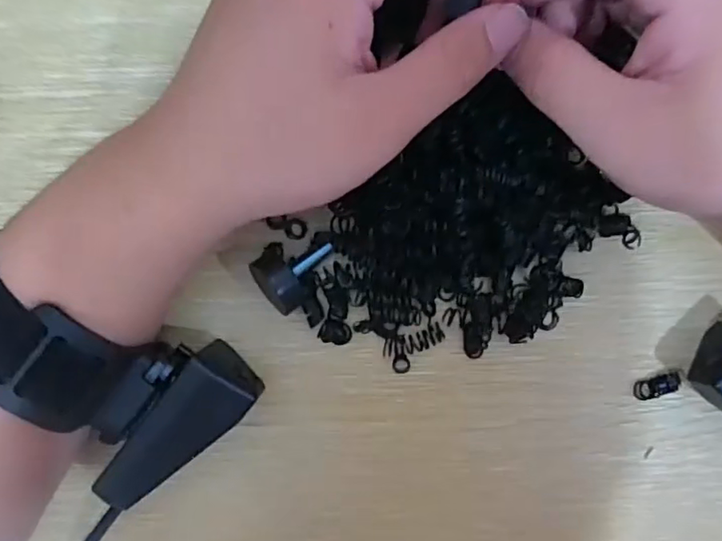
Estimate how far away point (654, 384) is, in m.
0.247
